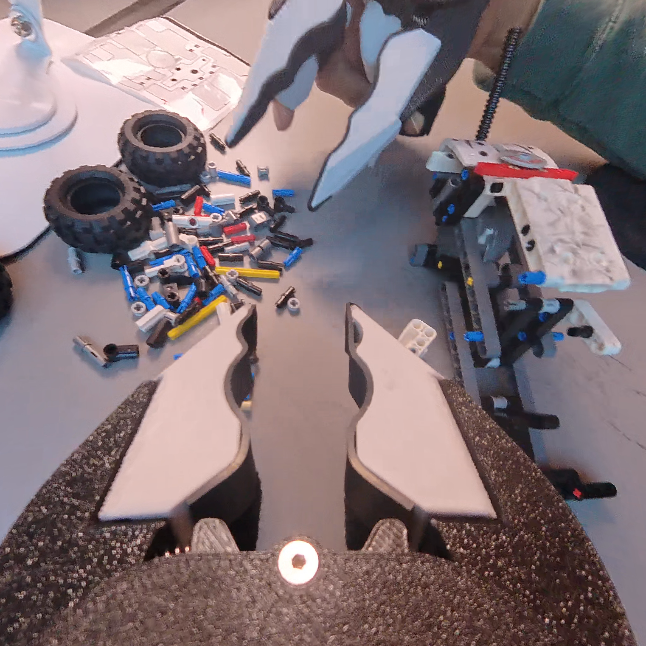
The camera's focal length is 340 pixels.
Pixel [478, 77] nearer to the lens than pixel [529, 424]? True or false? false
Find which of pixel [596, 271] and pixel [15, 108] lies farther from the camera. pixel [15, 108]
distance from camera to pixel [299, 501]? about 159 millimeters
Straight-line distance, pixel [431, 119] to pixel [82, 43]? about 297 millimeters
closer to camera: pixel [82, 43] or pixel [431, 119]? pixel [431, 119]
